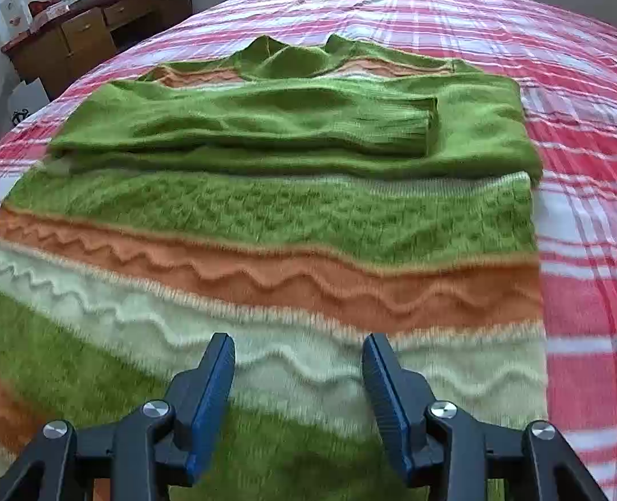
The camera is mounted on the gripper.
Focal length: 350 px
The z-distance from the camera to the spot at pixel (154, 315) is 5.6 in.
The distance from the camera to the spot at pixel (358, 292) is 5.4 in.
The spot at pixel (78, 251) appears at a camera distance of 6.9 in.
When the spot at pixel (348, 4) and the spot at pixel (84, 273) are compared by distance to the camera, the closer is the spot at pixel (84, 273).
